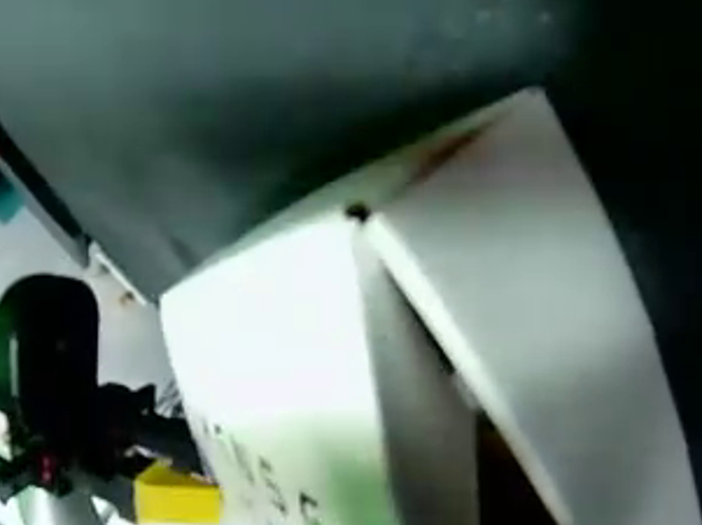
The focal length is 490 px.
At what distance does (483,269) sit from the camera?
64 millimetres

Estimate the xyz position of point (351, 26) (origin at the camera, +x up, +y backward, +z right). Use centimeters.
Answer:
(4.6, -8.7, -0.1)

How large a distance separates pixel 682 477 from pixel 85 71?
276mm

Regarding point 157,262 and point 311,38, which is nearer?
point 311,38

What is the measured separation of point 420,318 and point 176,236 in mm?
268

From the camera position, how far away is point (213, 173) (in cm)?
18.4

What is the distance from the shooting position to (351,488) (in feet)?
0.259

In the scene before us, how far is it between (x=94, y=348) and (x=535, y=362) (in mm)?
251

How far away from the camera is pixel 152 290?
1.978 ft

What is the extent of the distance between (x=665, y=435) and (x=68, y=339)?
26.2cm

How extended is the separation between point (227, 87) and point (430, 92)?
2.78 inches

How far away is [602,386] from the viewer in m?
0.075

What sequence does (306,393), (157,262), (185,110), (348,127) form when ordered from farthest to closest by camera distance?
1. (157,262)
2. (185,110)
3. (348,127)
4. (306,393)

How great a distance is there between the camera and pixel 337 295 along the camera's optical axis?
0.068 meters

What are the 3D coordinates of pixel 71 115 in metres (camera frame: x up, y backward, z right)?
(0.109, -0.274, -0.180)

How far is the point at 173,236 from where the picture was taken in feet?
1.010

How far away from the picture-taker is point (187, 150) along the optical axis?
186mm

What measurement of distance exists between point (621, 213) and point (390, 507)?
61 millimetres

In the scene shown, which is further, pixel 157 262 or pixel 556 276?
pixel 157 262

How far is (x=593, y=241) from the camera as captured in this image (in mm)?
74

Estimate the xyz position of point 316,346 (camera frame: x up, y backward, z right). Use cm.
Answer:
(-1.3, -7.7, -0.6)

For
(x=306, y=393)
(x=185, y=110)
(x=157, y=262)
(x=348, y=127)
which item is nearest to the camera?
(x=306, y=393)

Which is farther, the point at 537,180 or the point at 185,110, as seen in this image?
the point at 185,110
